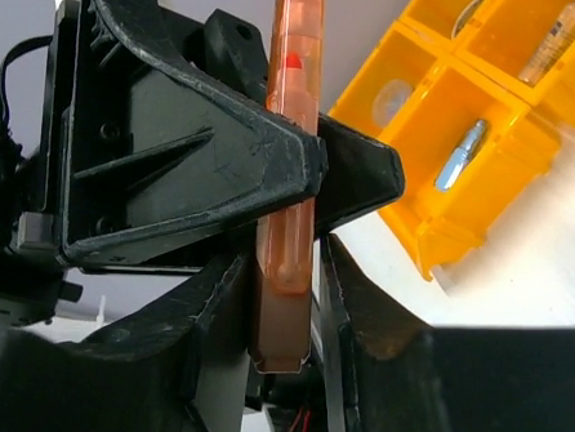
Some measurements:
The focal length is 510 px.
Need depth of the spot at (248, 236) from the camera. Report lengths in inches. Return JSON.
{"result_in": 5.3}
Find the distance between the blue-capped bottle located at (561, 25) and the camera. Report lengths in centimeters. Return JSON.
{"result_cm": 44.4}
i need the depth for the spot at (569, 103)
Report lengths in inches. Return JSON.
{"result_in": 15.7}
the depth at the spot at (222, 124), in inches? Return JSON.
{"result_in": 4.8}
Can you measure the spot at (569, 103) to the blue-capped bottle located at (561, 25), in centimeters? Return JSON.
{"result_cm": 9.9}
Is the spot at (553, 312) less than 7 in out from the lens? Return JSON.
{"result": false}
